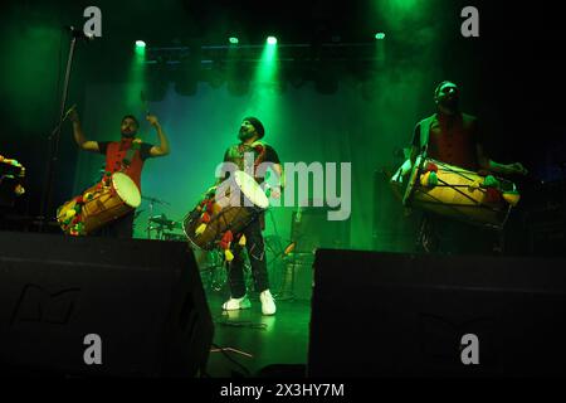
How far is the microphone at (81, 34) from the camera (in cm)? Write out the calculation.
Opposite edges: (66, 27), (93, 39)
Physical span across the line of sight: about 28.0 cm
Apparent span = sqrt((93 - 66)^2 + (39 - 27)^2) = 30 px
Focal length: about 390 px
Depth = focal length * physical span / apparent span = 390 * 28.0 / 30 = 364.0 cm
